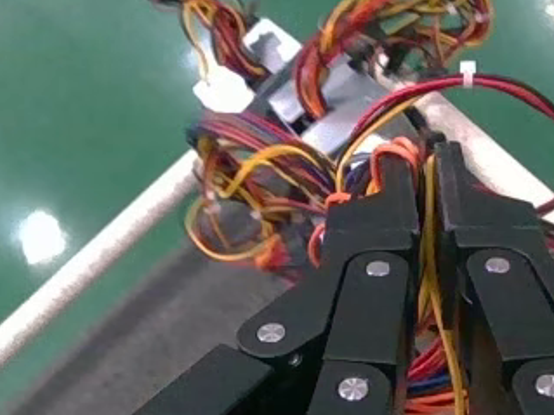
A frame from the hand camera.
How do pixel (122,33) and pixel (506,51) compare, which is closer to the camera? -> pixel (506,51)
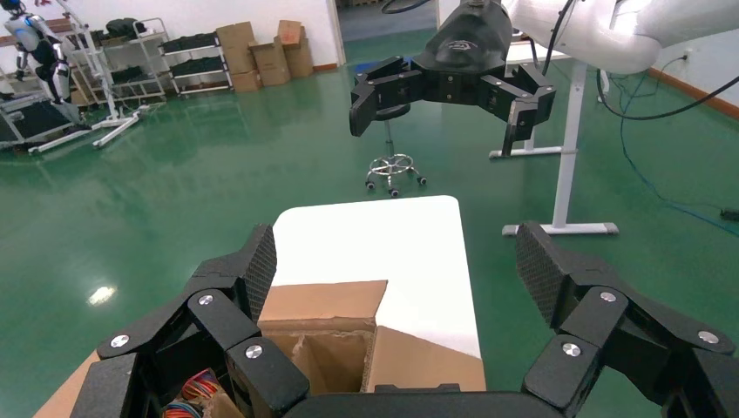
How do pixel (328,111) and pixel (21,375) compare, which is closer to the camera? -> pixel (21,375)
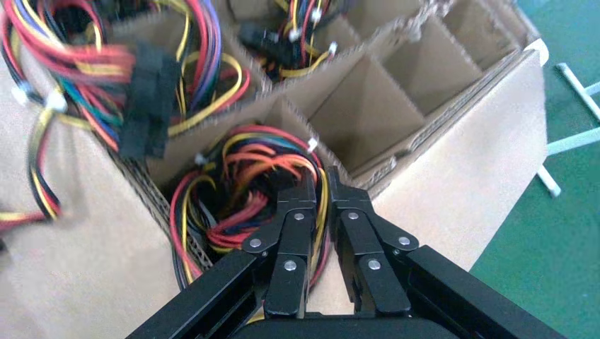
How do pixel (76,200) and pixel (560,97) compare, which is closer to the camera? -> pixel (76,200)
